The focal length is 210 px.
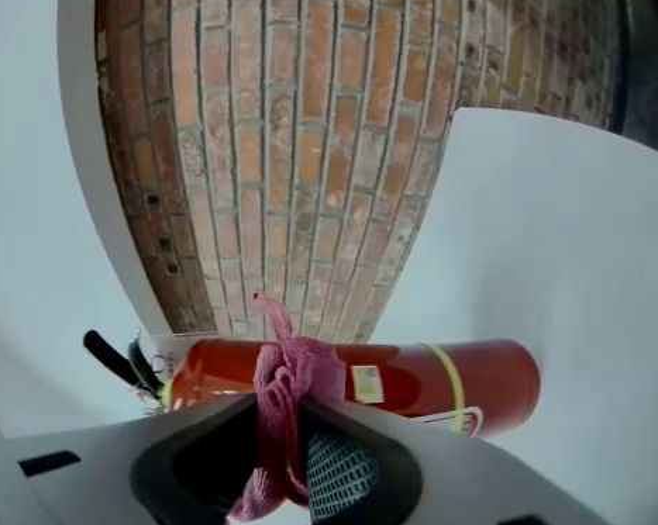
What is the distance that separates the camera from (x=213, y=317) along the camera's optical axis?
60.2cm

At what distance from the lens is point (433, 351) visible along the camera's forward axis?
20.8 cm

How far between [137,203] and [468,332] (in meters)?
0.730

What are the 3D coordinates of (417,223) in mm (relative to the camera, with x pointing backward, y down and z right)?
(-511, -95, 211)

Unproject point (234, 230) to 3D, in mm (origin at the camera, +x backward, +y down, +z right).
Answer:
(-460, -79, -214)

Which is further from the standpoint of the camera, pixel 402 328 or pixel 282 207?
pixel 402 328

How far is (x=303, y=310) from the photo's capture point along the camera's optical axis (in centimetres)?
62.7

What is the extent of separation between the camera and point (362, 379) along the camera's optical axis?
16.4 centimetres

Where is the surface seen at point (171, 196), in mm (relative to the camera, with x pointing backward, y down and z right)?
(-388, -160, -339)

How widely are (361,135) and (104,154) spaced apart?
1.646 feet

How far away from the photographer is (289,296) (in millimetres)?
589

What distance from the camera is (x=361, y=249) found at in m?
0.534

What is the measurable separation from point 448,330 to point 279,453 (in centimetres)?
39.4

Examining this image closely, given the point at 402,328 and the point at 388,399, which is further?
the point at 402,328

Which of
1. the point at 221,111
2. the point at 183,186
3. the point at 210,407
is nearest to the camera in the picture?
the point at 210,407

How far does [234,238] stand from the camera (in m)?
0.471

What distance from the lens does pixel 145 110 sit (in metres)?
0.283

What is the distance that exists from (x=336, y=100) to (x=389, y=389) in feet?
1.450

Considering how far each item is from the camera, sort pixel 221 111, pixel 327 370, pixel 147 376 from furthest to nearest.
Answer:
pixel 221 111
pixel 147 376
pixel 327 370

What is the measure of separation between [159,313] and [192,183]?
1.293 feet

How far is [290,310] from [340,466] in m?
0.577

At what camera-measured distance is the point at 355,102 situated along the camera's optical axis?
35.9 centimetres

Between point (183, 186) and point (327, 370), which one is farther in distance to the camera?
point (183, 186)
